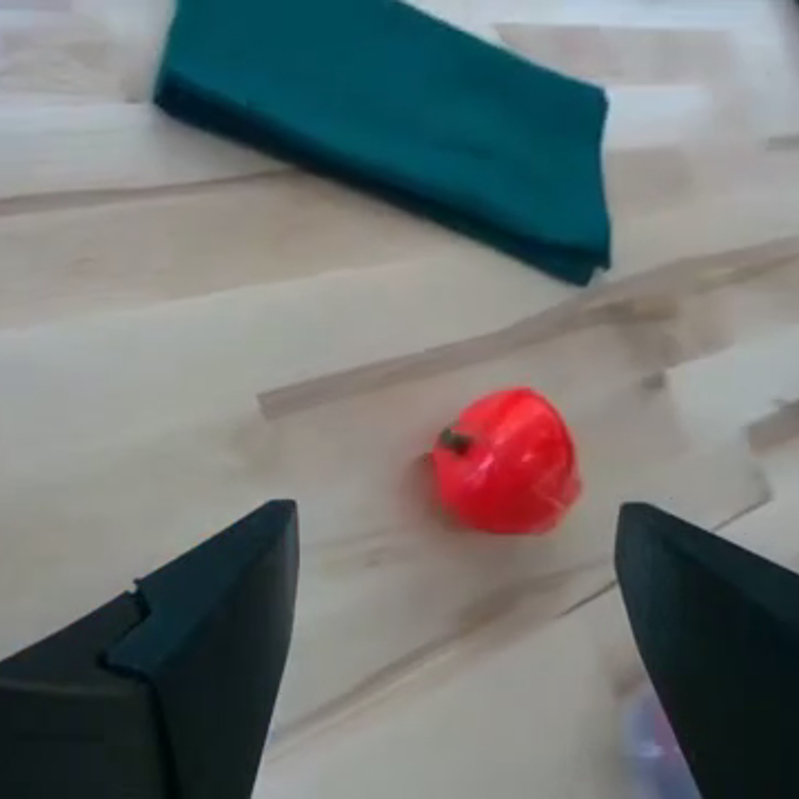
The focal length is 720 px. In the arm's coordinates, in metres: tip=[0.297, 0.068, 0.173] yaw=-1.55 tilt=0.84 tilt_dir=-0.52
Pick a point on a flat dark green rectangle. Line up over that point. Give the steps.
Flat dark green rectangle: at (389, 112)
Where the gripper would land: (182, 605)
Offset right in the picture ≈ 0.071 m
Offset up in the picture ≈ 0.228 m
Picture right, in the arm's axes = (cos(yaw), sin(yaw)) = (cos(-1.55), sin(-1.55)) = (0.021, -1.000)
Picture up, in the arm's axes = (-sin(yaw), cos(yaw)) = (1.000, 0.021)
Move = offset right * picture right + offset up * picture up = 0.071 * (0.021, -1.000) + 0.228 * (1.000, 0.021) = (0.229, -0.066) m
New position = tip + move = (0.297, 0.068) + (0.229, -0.066) = (0.526, 0.002) m
Distance to move = sqrt(0.229^2 + (-0.066)^2) = 0.238 m
Lined up before the move (within 0.02 m)? 0.238 >= 0.02, so no
